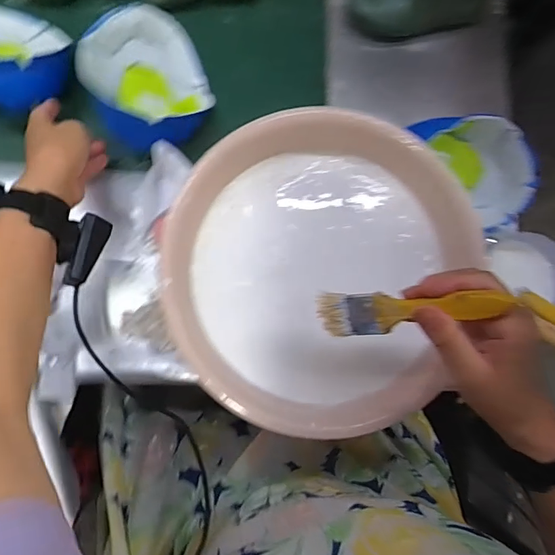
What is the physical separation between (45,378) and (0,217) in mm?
201

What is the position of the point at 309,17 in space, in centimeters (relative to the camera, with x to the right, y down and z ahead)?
(4.3, -35.2, 59.4)

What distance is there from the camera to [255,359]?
0.465 metres

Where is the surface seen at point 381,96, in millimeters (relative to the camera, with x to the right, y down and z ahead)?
(139, -241, 583)

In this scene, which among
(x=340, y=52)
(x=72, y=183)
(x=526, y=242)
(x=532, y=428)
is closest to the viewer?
(x=532, y=428)

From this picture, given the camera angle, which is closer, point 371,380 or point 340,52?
point 371,380

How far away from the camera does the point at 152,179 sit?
20.68 inches

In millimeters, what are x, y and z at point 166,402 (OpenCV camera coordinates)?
(-148, 167, 582)

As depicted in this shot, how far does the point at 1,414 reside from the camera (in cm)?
28.2

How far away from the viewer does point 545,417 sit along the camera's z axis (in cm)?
32.4

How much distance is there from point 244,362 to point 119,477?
0.733 feet

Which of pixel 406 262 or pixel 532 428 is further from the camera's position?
pixel 406 262

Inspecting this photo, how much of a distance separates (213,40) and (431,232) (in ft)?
1.360

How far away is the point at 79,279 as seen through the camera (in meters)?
0.415

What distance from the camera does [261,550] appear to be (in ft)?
1.055

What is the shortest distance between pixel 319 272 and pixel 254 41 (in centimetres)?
36.2

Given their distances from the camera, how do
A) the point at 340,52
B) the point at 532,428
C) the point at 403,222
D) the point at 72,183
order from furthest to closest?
the point at 340,52
the point at 403,222
the point at 72,183
the point at 532,428

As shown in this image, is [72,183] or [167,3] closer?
[72,183]

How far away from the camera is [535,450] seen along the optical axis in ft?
1.046

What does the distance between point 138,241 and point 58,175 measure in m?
0.144

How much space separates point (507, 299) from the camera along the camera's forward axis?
282 millimetres

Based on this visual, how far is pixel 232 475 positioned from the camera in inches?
20.36

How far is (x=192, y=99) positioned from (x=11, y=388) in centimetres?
40.2
